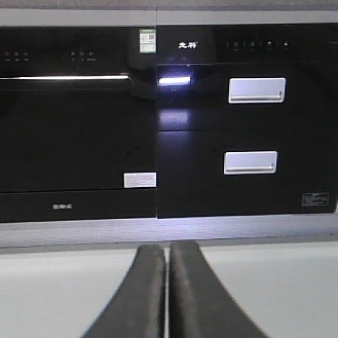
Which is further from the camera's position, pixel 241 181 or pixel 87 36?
pixel 241 181

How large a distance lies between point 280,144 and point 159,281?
1.49 m

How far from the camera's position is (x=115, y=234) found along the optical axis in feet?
5.45

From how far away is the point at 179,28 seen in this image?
1.35 metres

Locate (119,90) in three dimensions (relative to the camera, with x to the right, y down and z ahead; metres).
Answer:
(-0.138, -0.219, 1.420)

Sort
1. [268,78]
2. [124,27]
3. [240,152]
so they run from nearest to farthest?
[124,27], [268,78], [240,152]

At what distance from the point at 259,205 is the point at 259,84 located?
410 mm

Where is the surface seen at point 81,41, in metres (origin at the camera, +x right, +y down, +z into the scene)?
(-0.234, -0.342, 1.352)

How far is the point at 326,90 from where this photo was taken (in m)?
1.48

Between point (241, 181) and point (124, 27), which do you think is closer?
point (124, 27)

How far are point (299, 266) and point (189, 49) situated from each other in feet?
2.44

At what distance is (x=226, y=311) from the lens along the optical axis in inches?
3.42

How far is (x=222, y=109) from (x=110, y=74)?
13.34 inches

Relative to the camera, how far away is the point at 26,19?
1311mm

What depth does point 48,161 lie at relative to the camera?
4.931 ft

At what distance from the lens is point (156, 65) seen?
139.8cm

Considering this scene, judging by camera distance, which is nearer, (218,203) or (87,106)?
(87,106)

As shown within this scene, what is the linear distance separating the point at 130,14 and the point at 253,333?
4.354 feet

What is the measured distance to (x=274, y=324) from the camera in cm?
137.7

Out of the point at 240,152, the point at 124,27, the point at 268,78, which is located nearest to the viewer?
the point at 124,27

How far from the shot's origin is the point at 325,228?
5.622ft

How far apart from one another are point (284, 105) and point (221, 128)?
0.20 metres

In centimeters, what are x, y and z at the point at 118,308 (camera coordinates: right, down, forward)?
(-0.9, 2.4, 8.9)
